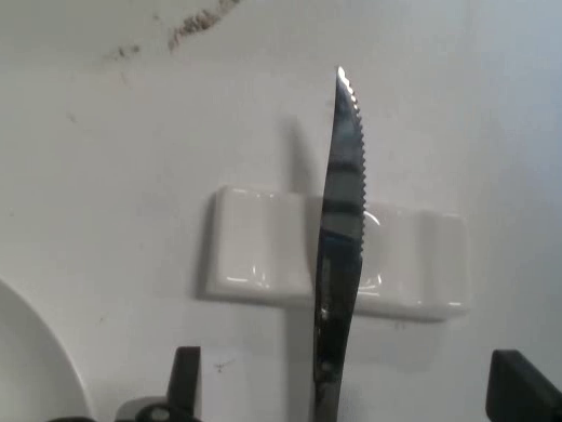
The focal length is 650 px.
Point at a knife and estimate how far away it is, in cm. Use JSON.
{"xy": [340, 240], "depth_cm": 23.9}
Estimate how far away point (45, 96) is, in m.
0.254
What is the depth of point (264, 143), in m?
0.261
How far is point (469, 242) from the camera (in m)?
0.264
